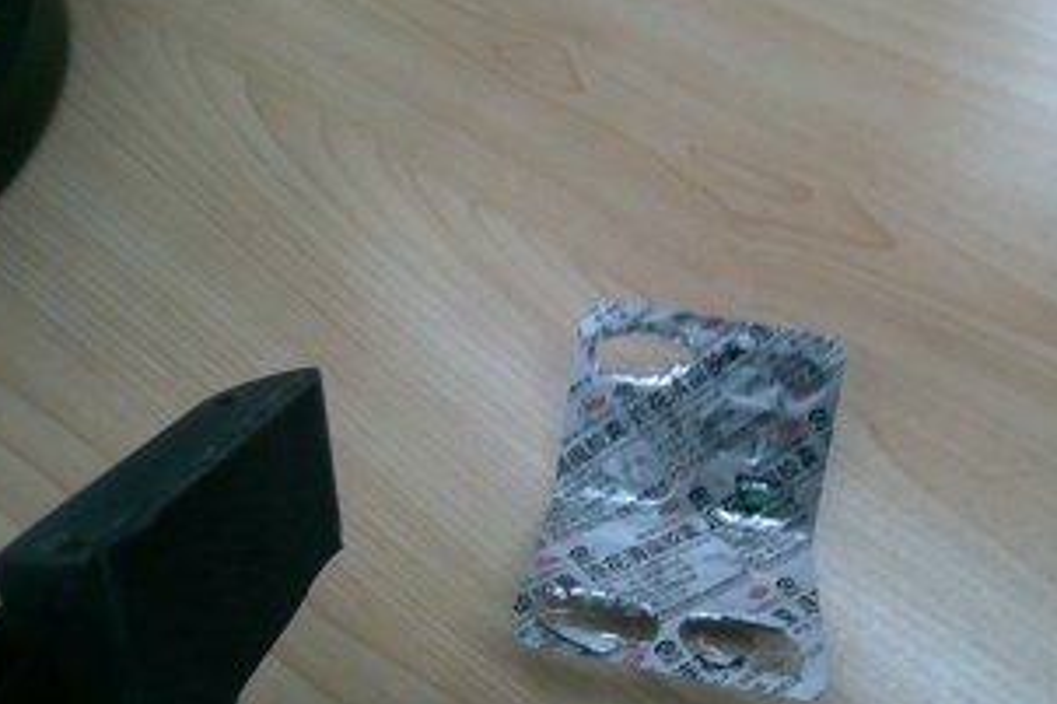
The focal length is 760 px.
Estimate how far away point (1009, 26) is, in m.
0.235
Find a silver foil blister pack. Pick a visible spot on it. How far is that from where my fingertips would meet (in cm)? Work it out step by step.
Where the fingertips would meet: at (696, 393), depth ≈ 11.2 cm
Silver foil blister pack: at (670, 583), depth ≈ 14.8 cm
Ahead = object depth - fingertip depth = 14.8 - 11.2 = 3.6 cm
Right of the fingertips ≈ -0.2 cm
Down from the fingertips ≈ 3.9 cm
Total distance = √(ahead² + right² + down²) = √(3.6² + (-0.2)² + 3.9²) = 5.3 cm
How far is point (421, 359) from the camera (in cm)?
18.4
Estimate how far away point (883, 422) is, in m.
0.179
